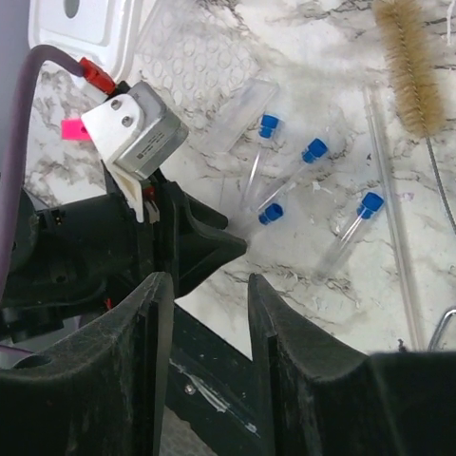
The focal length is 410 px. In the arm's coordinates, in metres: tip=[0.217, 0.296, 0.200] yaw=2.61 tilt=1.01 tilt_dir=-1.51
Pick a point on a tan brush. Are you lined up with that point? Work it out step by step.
Tan brush: pixel (404, 37)
Going straight down, the gripper lands at: (390, 237)
Gap right in the image ≈ 0.012 m
Gap up in the image ≈ 0.126 m
Image right, in the arm's axes = (cos(yaw), sin(yaw)) = (cos(2.61), sin(2.61)) = (-0.862, 0.507)
Image up, in the arm's axes = (-sin(yaw), cos(yaw)) = (-0.507, -0.862)
Move = gap right × image right + gap up × image up = 0.012 × (-0.862, 0.507) + 0.126 × (-0.507, -0.862) = (-0.074, -0.103) m
Goal = tip + move = (0.217, 0.296) + (-0.074, -0.103) = (0.143, 0.193) m
Length of the move = √((-0.074)² + (-0.103)²) = 0.127 m
Lined up (within 0.02 m)? 0.127 ≥ 0.02, so no
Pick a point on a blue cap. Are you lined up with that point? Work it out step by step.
Blue cap: pixel (373, 201)
Going straight down, the gripper lands at: (390, 237)
Gap right in the image ≈ -0.010 m
Gap up in the image ≈ 0.025 m
Image right, in the arm's axes = (cos(yaw), sin(yaw)) = (cos(2.61), sin(2.61)) = (-0.862, 0.507)
Image up, in the arm's axes = (-sin(yaw), cos(yaw)) = (-0.507, -0.862)
Move = gap right × image right + gap up × image up = -0.010 × (-0.862, 0.507) + 0.025 × (-0.507, -0.862) = (-0.004, -0.027) m
Goal = tip + move = (0.217, 0.296) + (-0.004, -0.027) = (0.213, 0.269) m
Length of the move = √((-0.004)² + (-0.027)²) = 0.027 m
Lined up (within 0.02 m)? 0.027 ≥ 0.02, so no
